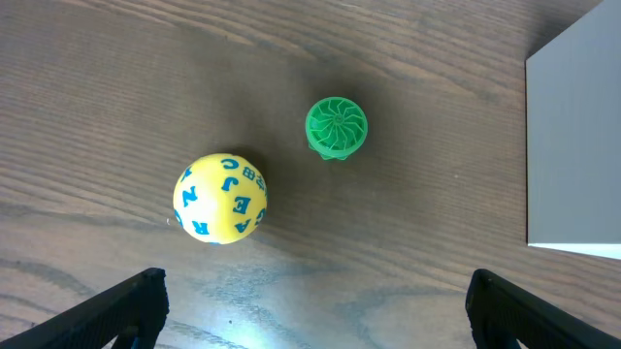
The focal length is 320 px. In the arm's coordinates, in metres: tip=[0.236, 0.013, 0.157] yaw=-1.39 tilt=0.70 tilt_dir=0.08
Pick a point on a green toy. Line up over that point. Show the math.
Green toy: at (335, 117)
Spot straight below the gripper: (293, 265)
Error right in the image ~ 0.031 m
Error up in the image ~ 0.117 m
Image right, in the arm's axes = (cos(yaw), sin(yaw)) = (cos(-1.39), sin(-1.39)) = (0.180, -0.984)
Image up, in the arm's axes = (-sin(yaw), cos(yaw)) = (0.984, 0.180)
Move = error right * image right + error up * image up = 0.031 * (0.180, -0.984) + 0.117 * (0.984, 0.180) = (0.121, -0.009) m
Goal = tip + move = (0.236, 0.013) + (0.121, -0.009) = (0.357, 0.004) m
Distance to move = sqrt(0.121**2 + (-0.009)**2) = 0.121 m
Lined up before moving (within 0.02 m)? 0.121 >= 0.02, so no
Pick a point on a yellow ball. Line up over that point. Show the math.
Yellow ball: at (220, 189)
Spot straight below the gripper: (293, 265)
Error right in the image ~ -0.050 m
Error up in the image ~ 0.049 m
Image right, in the arm's axes = (cos(yaw), sin(yaw)) = (cos(-1.39), sin(-1.39)) = (0.180, -0.984)
Image up, in the arm's axes = (-sin(yaw), cos(yaw)) = (0.984, 0.180)
Move = error right * image right + error up * image up = -0.050 * (0.180, -0.984) + 0.049 * (0.984, 0.180) = (0.039, 0.058) m
Goal = tip + move = (0.236, 0.013) + (0.039, 0.058) = (0.275, 0.071) m
Distance to move = sqrt(0.039**2 + 0.058**2) = 0.070 m
Lined up before moving (within 0.02 m)? 0.070 >= 0.02, so no
